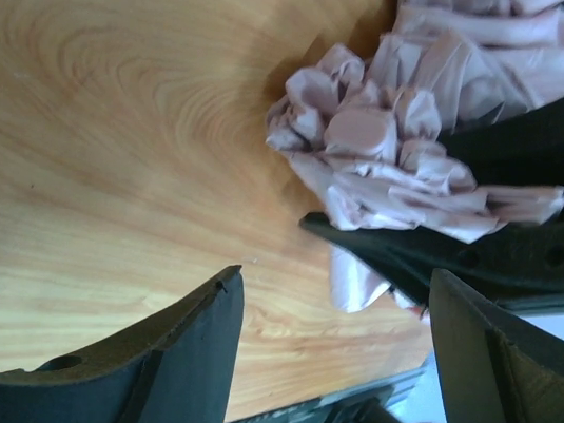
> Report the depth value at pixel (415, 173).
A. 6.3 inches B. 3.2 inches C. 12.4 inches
A
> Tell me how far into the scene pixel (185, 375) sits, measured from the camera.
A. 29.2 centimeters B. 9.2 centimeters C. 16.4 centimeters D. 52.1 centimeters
B
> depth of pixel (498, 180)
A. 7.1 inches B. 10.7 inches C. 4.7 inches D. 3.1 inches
A
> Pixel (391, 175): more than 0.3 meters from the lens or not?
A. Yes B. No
B
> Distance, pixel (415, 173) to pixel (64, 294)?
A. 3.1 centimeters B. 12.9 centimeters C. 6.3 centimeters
B
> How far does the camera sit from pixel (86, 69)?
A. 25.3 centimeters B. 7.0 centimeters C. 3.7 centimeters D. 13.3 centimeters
D
